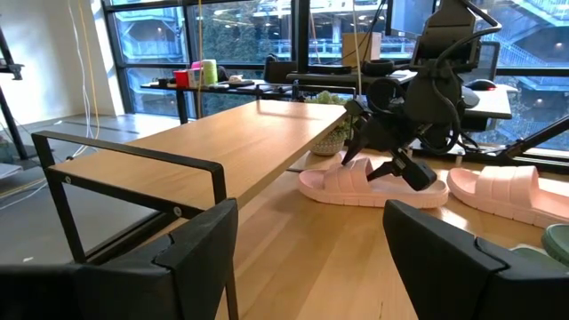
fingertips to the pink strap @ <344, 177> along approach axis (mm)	365
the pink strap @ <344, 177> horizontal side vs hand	right
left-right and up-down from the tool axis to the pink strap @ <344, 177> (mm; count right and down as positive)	[88, 139]
